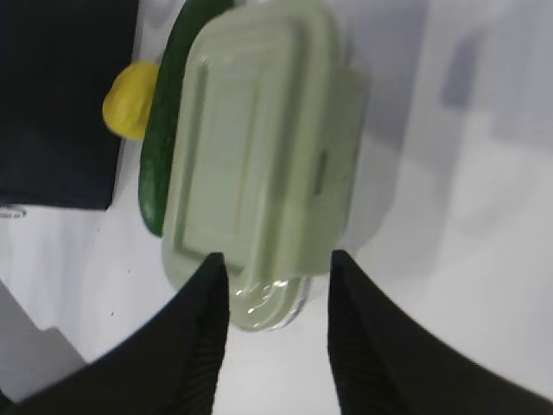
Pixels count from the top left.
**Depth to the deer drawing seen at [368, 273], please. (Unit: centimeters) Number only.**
no deer drawing in view

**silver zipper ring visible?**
no

